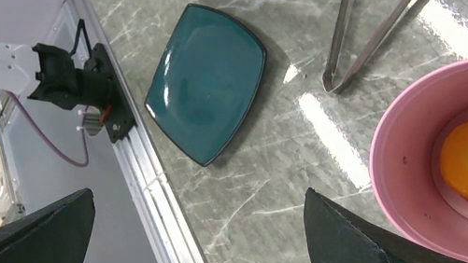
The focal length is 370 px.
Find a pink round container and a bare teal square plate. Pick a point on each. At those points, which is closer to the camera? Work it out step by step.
Pink round container: pixel (460, 92), depth ≈ 22.7 cm
Bare teal square plate: pixel (212, 64), depth ≈ 48.8 cm
Comparison: 22.7 < 48.8
Closer: pink round container
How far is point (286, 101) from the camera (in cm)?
42.8
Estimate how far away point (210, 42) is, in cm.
49.0
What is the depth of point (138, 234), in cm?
60.8
